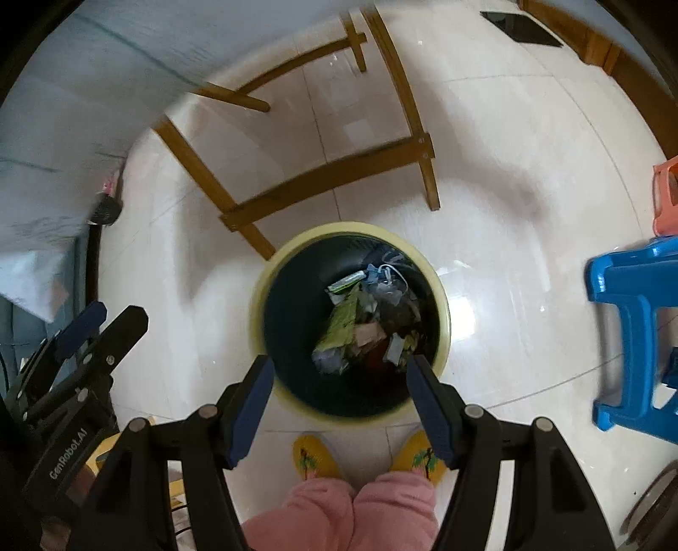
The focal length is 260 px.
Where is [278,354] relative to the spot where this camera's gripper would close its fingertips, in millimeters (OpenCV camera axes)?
(-84, 49, 208)

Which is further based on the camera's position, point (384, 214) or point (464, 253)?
point (384, 214)

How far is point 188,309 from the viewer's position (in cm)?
70.0

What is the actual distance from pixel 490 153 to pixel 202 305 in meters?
0.839

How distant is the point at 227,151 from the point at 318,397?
77.8cm

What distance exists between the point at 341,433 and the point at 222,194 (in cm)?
56.0

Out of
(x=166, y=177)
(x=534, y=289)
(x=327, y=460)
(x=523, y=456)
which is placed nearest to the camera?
(x=523, y=456)

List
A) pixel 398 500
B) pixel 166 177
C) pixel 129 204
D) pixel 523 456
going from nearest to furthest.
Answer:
pixel 523 456, pixel 398 500, pixel 166 177, pixel 129 204

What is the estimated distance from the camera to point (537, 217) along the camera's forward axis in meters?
0.401

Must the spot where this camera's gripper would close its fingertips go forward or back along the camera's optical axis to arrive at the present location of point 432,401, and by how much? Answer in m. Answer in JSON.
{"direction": "back", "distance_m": 0.042}

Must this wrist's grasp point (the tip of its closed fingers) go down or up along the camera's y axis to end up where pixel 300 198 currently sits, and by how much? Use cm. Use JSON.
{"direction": "up", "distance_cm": 19.7}

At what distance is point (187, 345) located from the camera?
69.6cm

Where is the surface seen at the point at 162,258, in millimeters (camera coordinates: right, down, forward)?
(-640, -120, 776)

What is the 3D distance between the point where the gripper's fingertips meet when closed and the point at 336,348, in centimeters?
23.0

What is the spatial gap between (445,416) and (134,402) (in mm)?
1352

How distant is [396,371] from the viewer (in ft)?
1.356

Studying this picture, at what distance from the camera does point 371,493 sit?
1.169ft

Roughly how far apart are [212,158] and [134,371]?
3.082 feet

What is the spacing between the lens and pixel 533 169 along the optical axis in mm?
401

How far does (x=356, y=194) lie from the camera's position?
537 mm

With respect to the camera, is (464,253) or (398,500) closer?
(398,500)

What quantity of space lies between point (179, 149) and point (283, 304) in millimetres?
338

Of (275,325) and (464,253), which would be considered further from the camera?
(464,253)

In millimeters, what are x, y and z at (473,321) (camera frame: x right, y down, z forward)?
(251, 56, 442)

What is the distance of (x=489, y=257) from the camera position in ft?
1.433

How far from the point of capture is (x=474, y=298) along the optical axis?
44.4 cm

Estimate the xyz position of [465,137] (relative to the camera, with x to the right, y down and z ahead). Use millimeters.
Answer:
(281, -344, 459)
